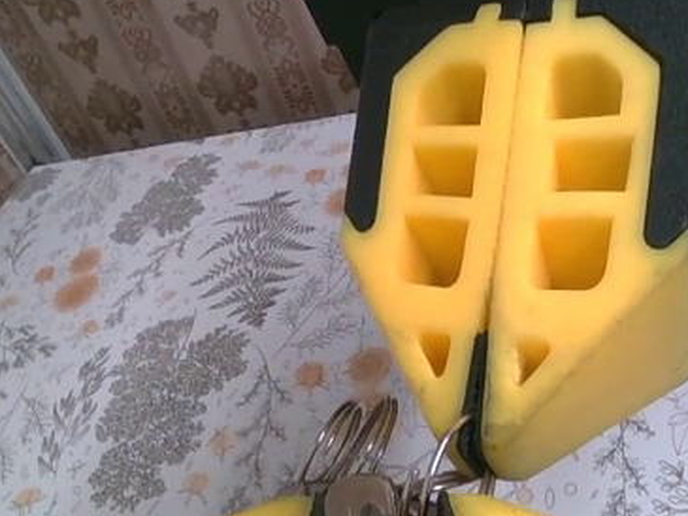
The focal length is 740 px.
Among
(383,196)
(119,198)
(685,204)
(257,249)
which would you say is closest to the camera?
(685,204)

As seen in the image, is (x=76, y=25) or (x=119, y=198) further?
(x=76, y=25)

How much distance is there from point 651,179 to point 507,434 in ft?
0.124

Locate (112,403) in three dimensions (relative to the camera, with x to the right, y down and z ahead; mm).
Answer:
(-156, 99, 499)

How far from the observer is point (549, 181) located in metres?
0.101

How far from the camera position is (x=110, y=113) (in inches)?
32.43

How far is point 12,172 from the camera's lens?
0.845 meters

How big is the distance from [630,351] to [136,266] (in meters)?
0.556

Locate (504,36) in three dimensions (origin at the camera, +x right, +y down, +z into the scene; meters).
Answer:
(0.024, -0.033, 0.109)

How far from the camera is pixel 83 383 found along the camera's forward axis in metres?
0.525

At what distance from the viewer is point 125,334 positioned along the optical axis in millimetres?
551

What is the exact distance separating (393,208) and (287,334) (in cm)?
39.5

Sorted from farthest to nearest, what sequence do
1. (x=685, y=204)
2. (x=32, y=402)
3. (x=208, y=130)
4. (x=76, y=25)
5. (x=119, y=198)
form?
(x=208, y=130) → (x=76, y=25) → (x=119, y=198) → (x=32, y=402) → (x=685, y=204)

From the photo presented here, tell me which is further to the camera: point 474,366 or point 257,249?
point 257,249

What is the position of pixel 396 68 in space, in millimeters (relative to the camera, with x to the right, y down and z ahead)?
(8, -30, 117)

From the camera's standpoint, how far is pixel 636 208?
0.307 feet

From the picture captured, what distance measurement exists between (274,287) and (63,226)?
27.2 centimetres

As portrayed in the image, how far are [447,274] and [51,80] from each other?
794mm

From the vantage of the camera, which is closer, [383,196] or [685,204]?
[685,204]

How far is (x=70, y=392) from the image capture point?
521 mm

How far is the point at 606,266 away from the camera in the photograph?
0.094 metres

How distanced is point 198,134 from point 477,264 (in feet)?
2.477

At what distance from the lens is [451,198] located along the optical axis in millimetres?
106
